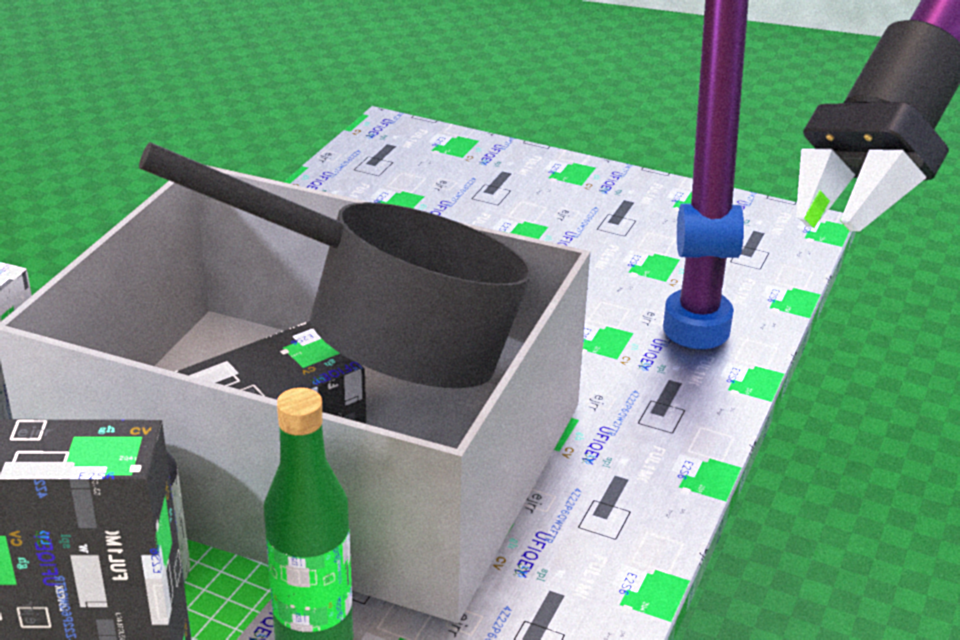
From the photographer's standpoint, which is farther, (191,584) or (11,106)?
(11,106)

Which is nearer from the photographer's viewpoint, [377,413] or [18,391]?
[18,391]

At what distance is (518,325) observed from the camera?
1306mm

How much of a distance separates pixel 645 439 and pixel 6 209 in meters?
2.065

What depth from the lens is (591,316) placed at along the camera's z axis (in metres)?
1.459

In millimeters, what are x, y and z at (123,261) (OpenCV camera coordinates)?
(-319, -52, 1271)

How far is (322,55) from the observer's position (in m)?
3.651

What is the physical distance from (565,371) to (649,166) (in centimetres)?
200.9

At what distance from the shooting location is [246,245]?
1378 millimetres

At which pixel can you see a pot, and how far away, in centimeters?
(386, 290), 112.2 centimeters

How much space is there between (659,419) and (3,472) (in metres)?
0.657

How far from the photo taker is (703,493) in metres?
1.239

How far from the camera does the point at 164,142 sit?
127.66 inches

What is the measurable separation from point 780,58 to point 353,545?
287.3 centimetres

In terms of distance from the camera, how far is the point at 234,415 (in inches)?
42.32

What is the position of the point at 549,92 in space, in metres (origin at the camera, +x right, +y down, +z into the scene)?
(0.171, -0.561, 3.503)

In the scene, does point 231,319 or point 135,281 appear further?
point 231,319

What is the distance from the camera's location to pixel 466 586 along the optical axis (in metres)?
1.104
